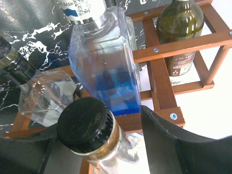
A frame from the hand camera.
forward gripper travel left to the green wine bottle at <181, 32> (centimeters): 12.8
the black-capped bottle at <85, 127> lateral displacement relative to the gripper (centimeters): 1.3 to the left
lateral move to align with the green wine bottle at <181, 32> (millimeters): 103 to the right
